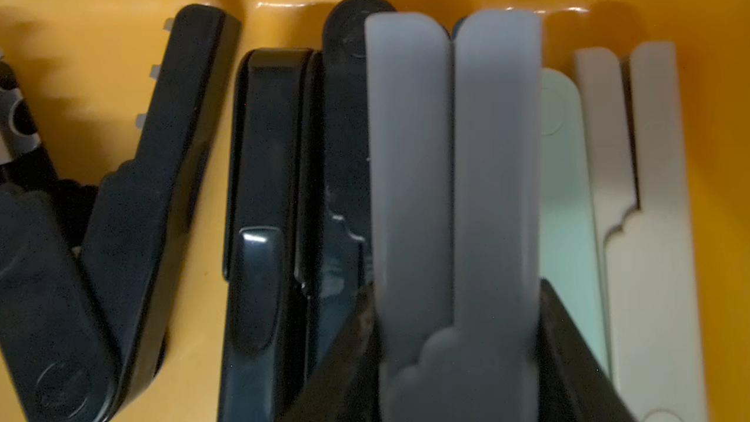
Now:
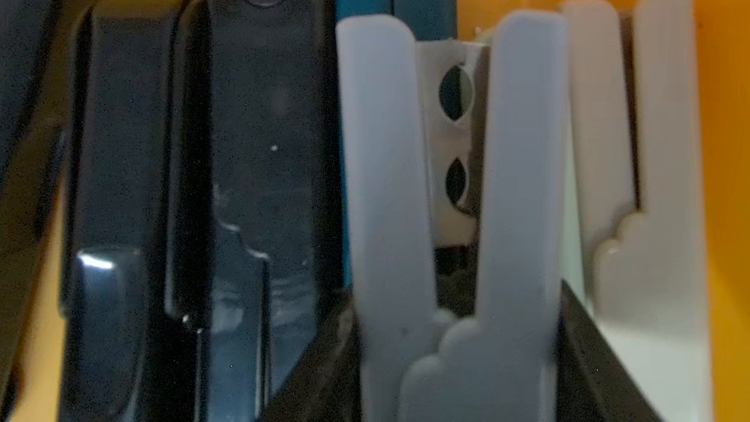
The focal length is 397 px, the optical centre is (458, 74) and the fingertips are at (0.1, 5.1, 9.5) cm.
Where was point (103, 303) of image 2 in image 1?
[256, 269]
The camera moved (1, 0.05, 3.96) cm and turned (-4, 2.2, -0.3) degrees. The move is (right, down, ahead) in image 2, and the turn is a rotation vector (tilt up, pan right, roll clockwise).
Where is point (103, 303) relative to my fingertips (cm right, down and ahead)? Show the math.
In image 1: (256, 269)
Lens distortion: small
Corrected for the turn = (256, 269) rotated by (4, -2.2, 0.3) degrees = (242, 238)
Disparity in x = 242 - 103 = 139 px
Pixels from centre = 242 - 458 = -216 px
Depth = (focal length · move right - pixels from centre · move ahead) / disparity = (397 · 1 - (-216) · 3.96) / 139 = (397 - (-855.36)) / 139 = 1252.36 / 139 = 9.0 cm
Right of the camera ≈ -8.1 cm
Down from the camera ≈ 4.9 cm
From the fingertips = (right, down, depth) - fingertips = (-8.1, 4.9, 9.0) - (0.1, 5.1, 9.5) = (-8.2, -0.2, -0.5) cm
Between the fingers? no
